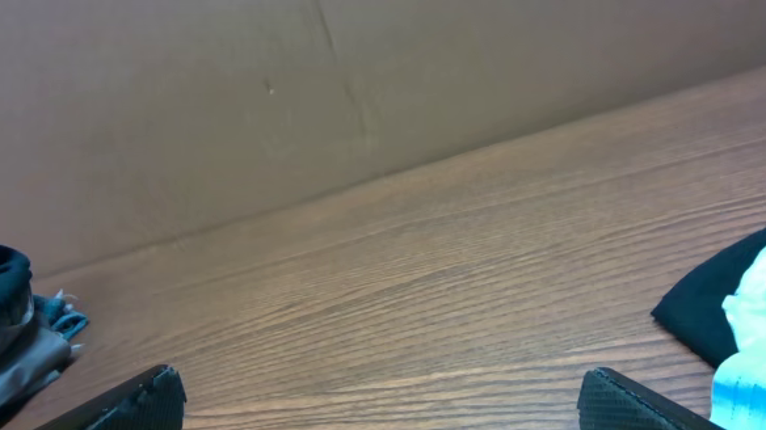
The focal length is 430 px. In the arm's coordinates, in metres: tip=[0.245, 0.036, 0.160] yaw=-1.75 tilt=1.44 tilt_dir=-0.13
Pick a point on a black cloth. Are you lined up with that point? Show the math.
Black cloth: at (689, 313)
Spot straight below the gripper: below the image
Error right in the image ~ 0.146 m
Error up in the image ~ 0.136 m
Image right, in the arm's axes = (cos(yaw), sin(yaw)) = (cos(-1.75), sin(-1.75)) = (-0.178, -0.984)
Image up, in the arm's axes = (-sin(yaw), cos(yaw)) = (0.984, -0.178)
Move = error right * image right + error up * image up = 0.146 * (-0.178, -0.984) + 0.136 * (0.984, -0.178) = (0.108, -0.168) m
Goal = tip + move = (0.245, 0.036) + (0.108, -0.168) = (0.353, -0.132) m
Distance to move = sqrt(0.108**2 + (-0.168)**2) = 0.200 m
Lined up (within 0.02 m)? 0.200 >= 0.02, so no
